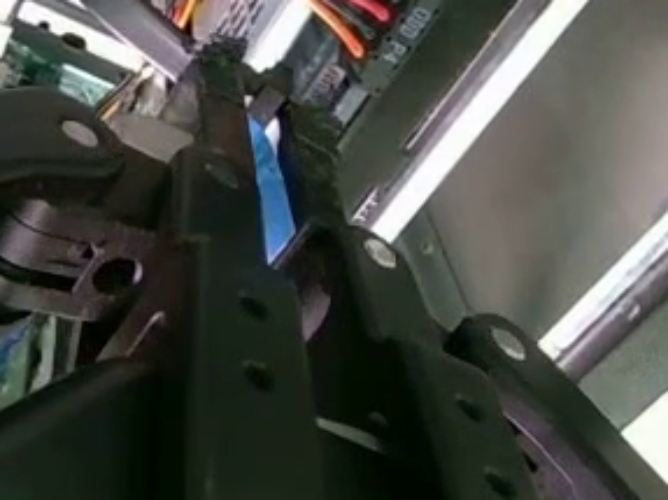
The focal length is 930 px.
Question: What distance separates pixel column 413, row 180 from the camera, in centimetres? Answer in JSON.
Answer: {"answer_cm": 18.5}

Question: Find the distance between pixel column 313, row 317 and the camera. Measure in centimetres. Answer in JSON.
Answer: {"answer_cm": 12.5}

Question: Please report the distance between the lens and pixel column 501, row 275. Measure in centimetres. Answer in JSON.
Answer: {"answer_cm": 25.7}

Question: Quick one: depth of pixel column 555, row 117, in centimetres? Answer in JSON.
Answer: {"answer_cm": 26.0}

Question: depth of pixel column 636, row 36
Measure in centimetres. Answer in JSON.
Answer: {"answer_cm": 24.0}

